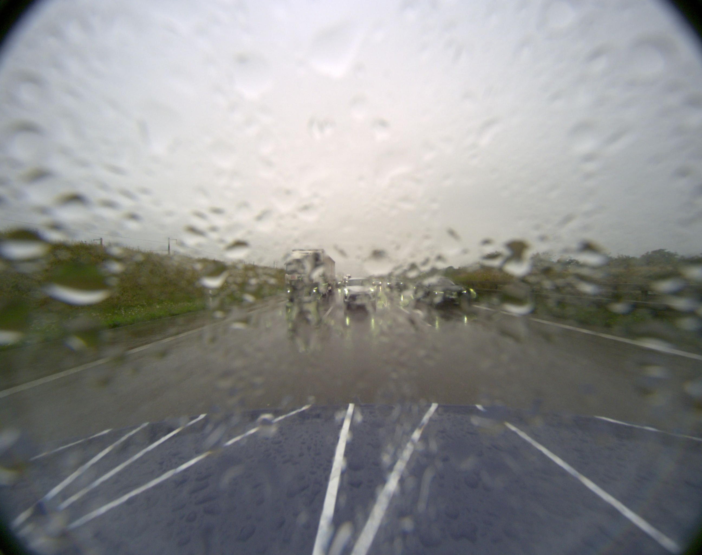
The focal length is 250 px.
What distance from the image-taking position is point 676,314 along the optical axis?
17.7ft

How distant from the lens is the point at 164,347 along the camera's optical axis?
6560 millimetres

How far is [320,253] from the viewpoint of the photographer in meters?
19.7

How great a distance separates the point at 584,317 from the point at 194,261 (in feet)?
97.5

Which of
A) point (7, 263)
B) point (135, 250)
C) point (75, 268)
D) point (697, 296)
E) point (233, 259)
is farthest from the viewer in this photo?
point (233, 259)

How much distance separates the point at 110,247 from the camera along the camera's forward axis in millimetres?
16971

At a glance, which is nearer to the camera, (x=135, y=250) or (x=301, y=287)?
(x=301, y=287)

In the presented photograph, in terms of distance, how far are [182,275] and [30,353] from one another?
605 inches

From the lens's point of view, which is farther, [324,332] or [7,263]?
[7,263]

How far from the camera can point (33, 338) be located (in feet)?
24.1

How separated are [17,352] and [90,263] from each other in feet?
37.2

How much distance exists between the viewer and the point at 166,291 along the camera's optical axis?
17.1 m

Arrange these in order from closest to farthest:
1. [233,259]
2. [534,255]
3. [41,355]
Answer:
[41,355], [233,259], [534,255]

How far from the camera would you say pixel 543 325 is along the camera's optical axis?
8.23 metres

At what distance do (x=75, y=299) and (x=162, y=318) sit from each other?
3.78m

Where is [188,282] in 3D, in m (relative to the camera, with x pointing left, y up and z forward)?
(13.55, -0.21, 20.44)

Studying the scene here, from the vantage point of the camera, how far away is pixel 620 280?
7.74 metres

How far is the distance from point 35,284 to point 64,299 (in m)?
1.61

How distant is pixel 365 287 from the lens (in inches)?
589

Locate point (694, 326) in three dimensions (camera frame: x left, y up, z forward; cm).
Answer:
(-723, -98, 522)

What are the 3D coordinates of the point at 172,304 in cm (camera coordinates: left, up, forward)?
(1173, -157, 1611)

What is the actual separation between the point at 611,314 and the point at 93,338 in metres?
16.2

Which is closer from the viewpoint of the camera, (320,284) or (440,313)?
(440,313)
